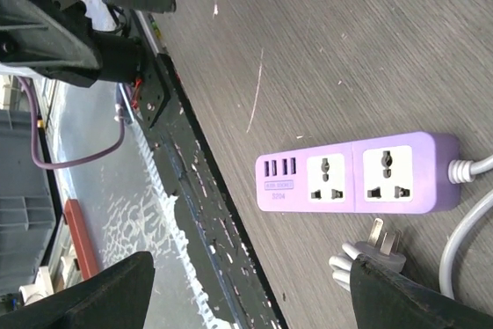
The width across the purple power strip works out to 5 centimetres.
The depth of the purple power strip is 24 centimetres.
